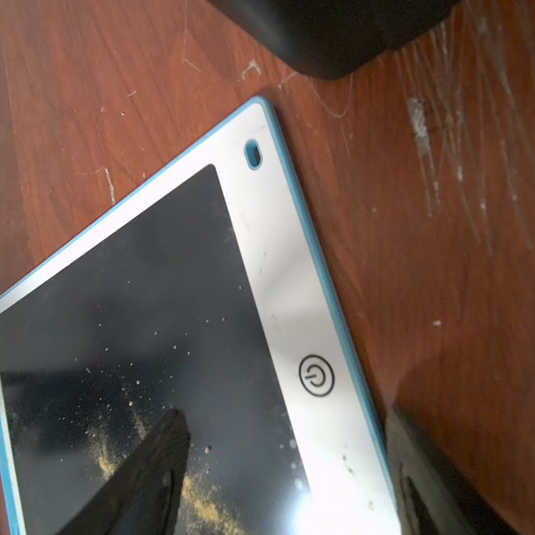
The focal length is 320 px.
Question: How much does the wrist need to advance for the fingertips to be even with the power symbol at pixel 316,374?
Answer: The power symbol at pixel 316,374 is 1.4 cm ahead.

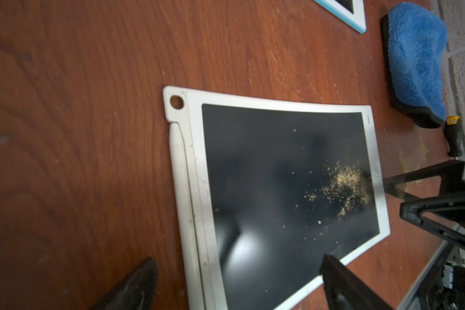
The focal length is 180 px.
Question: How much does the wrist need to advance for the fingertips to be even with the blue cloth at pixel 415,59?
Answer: The blue cloth at pixel 415,59 is 24.9 cm ahead.

